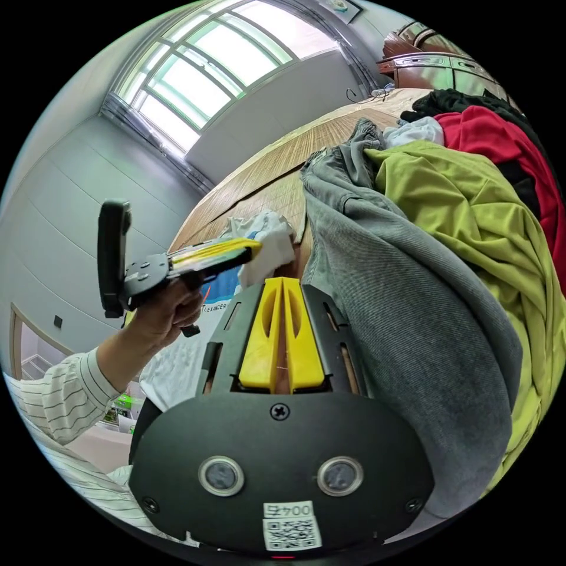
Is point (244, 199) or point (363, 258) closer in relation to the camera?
point (363, 258)

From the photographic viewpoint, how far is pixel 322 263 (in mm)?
197

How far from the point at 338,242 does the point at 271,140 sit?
2302 millimetres

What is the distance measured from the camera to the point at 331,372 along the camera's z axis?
61 mm

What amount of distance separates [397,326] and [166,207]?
2.751m

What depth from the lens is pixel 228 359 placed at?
0.216 ft

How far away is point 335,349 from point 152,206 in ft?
8.830

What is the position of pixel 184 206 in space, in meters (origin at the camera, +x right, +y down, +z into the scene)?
(-1.541, -1.234, 2.070)

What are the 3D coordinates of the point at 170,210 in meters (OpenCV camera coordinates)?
(-1.658, -1.105, 1.887)

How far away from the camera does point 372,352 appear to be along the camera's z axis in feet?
0.350

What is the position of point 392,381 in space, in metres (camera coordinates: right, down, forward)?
(0.073, 0.064, 0.087)

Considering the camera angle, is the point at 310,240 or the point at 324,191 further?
the point at 310,240

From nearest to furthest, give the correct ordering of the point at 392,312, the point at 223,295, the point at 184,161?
the point at 392,312
the point at 223,295
the point at 184,161

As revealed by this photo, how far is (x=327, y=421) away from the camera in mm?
41

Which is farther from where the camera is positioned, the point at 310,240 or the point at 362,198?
the point at 310,240

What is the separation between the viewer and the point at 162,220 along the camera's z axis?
1802 mm

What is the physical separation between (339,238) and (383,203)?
0.061m

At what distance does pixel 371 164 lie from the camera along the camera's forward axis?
0.190 meters

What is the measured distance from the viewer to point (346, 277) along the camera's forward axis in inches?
5.64

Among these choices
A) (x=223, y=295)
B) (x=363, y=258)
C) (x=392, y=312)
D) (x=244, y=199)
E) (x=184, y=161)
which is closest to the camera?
(x=392, y=312)

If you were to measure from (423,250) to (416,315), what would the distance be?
4.0 cm

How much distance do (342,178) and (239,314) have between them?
0.215 m

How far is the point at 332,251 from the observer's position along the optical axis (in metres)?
0.166
